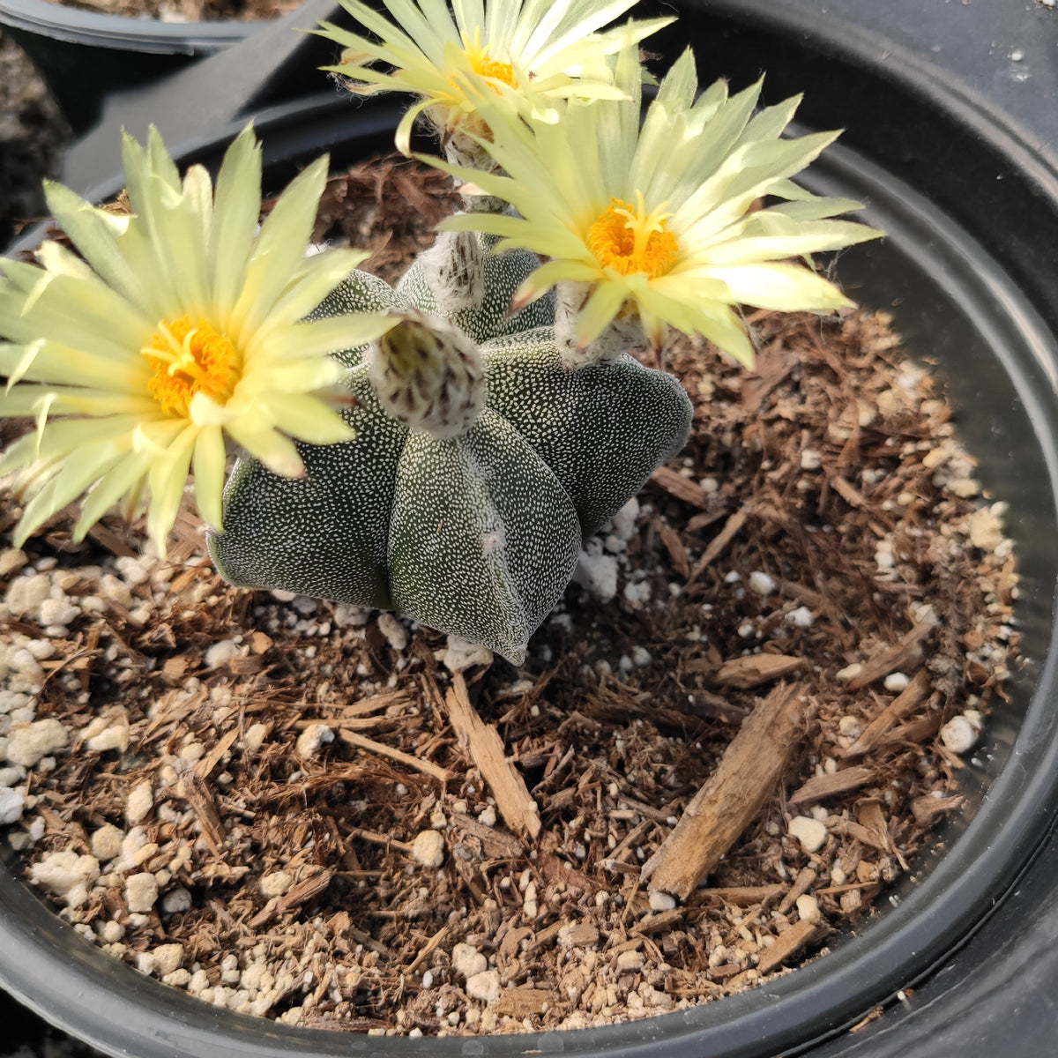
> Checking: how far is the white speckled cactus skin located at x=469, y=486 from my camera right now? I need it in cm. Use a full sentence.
The camera is separated from the white speckled cactus skin located at x=469, y=486 by 19.6 centimeters.
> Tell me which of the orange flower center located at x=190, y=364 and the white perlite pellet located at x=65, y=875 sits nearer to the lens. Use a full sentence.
Of the orange flower center located at x=190, y=364 and the white perlite pellet located at x=65, y=875, the one in front from the camera's view is the orange flower center.
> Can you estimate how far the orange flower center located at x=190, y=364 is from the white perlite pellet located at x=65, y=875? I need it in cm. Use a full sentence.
As the crow flies, the white perlite pellet located at x=65, y=875 to the orange flower center located at x=190, y=364 is 9.9 centimeters.
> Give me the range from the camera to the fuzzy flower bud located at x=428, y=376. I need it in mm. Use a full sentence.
In camera coordinates, the fuzzy flower bud located at x=428, y=376 has a depth of 167 millimeters.
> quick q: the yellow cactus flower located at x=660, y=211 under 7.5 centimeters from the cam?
No.
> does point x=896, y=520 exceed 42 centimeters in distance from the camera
No.
